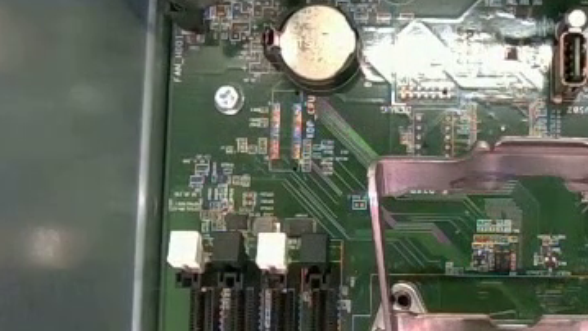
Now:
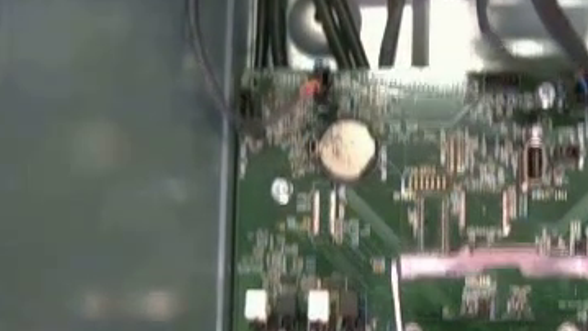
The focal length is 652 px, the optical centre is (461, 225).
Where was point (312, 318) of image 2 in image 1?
[263, 268]
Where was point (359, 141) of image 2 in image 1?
[334, 33]
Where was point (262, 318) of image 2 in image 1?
[194, 267]
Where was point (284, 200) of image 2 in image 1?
[232, 114]
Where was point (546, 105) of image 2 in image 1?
out of view
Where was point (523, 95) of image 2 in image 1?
out of view
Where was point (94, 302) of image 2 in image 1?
out of view
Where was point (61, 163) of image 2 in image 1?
out of view
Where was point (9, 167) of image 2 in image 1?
out of view
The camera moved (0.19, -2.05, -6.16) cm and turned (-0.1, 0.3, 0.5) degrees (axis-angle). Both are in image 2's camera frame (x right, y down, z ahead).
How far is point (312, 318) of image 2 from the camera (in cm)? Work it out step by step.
In image 1: (263, 268)
Lens distortion: small
Corrected for the turn = (263, 268) rotated by (0.1, -0.3, -0.5) degrees = (260, 269)
Parallax in x = 260 − 312 = -52 px
Pixels from centre = 260 − 461 = -201 px
Depth = (focal length × move right − pixels from centre × move ahead) / parallax = (652 × 0.19 − (-201) × (-6.16)) / (-52) = (123.88 − 1238.16) / (-52) = -1114.28 / (-52) = 21.4 cm
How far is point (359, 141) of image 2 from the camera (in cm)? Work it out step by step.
In image 1: (334, 33)
Lens distortion: small
Corrected for the turn = (334, 33) rotated by (0.1, -0.3, -0.5) degrees = (329, 33)
Parallax in y = 33 − 141 = -108 px
Pixels from centre = 33 − 225 = -192 px
Depth = (focal length × move down − pixels from centre × move ahead) / parallax = (652 × (-2.05) − (-192) × (-6.16)) / (-108) = (-1336.6 − 1182.72) / (-108) = -2519.32 / (-108) = 23.3 cm
